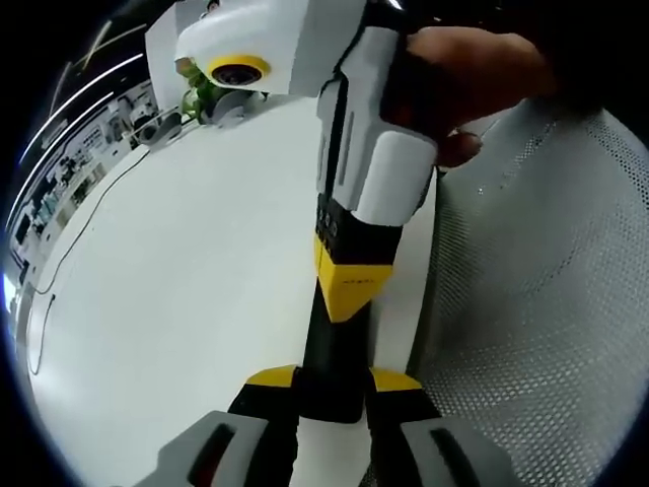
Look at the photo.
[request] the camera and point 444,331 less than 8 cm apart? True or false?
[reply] false
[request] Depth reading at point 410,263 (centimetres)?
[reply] It's about 16.9 cm away.
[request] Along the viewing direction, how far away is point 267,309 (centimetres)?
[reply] 14.9 cm, roughly.
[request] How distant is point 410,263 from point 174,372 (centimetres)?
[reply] About 21.2 cm.
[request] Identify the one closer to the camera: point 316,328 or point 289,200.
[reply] Point 316,328 is closer to the camera.
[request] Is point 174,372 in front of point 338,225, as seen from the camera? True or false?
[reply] false
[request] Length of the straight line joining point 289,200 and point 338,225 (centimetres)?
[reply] Just about 15.9 cm.
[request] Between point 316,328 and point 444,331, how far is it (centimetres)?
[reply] 8.7 cm
